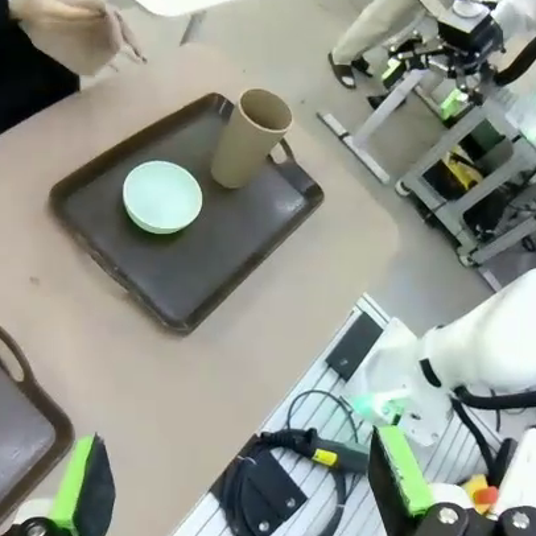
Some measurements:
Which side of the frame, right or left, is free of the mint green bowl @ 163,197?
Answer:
right
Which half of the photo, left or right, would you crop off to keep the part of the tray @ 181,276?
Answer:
right
